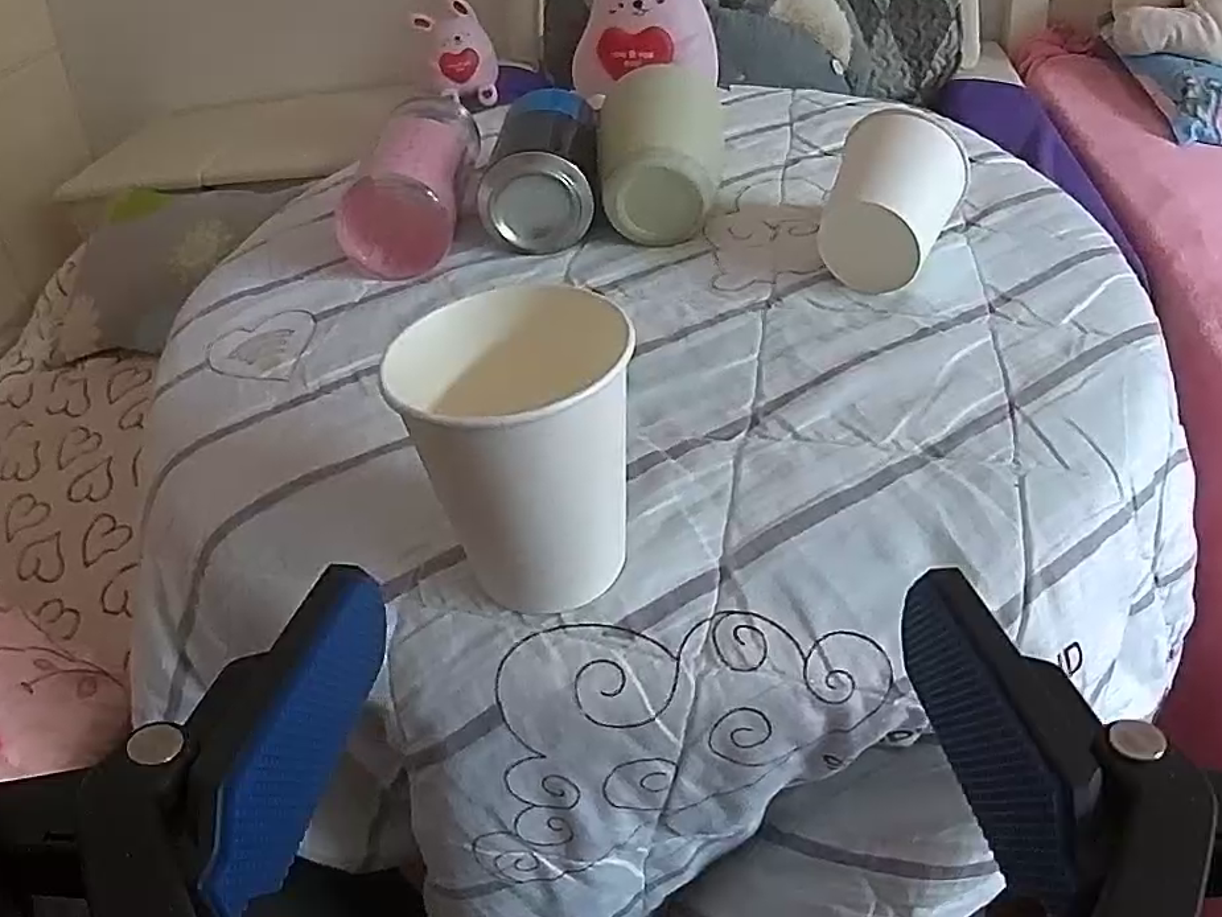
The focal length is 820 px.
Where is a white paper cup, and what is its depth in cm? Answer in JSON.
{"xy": [505, 383], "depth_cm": 24.4}
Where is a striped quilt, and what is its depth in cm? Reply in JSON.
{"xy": [703, 759], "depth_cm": 24.2}
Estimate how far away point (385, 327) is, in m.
0.390
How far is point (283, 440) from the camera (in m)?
0.325
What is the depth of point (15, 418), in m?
1.059
